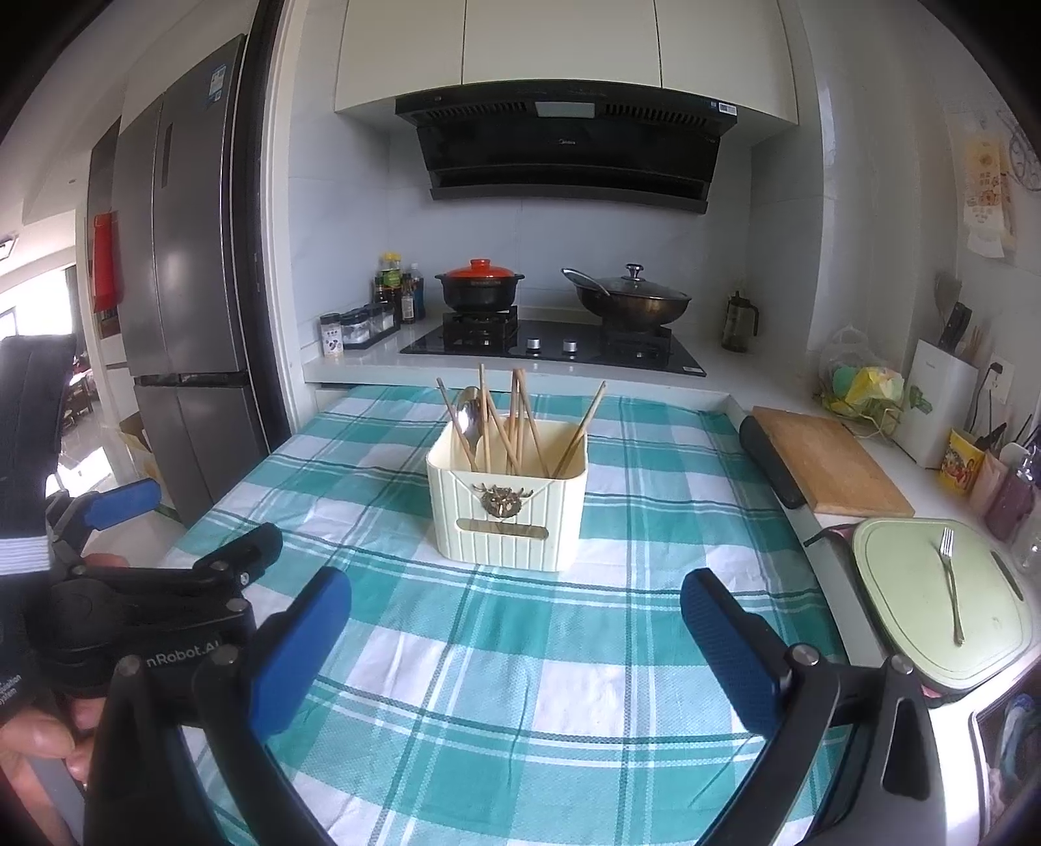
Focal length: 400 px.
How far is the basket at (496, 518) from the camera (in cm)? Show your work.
True span ≈ 15.4 cm
Opposite edges: (430, 489), (582, 504)
Span in pixels = sqrt((582 - 430)^2 + (504 - 489)^2) = 153 px
Depth = focal length * true span / span in pixels = 400 * 15.4 / 153 = 40.3 cm
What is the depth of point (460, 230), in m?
1.227
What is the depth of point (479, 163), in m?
0.987
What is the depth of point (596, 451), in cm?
66.1
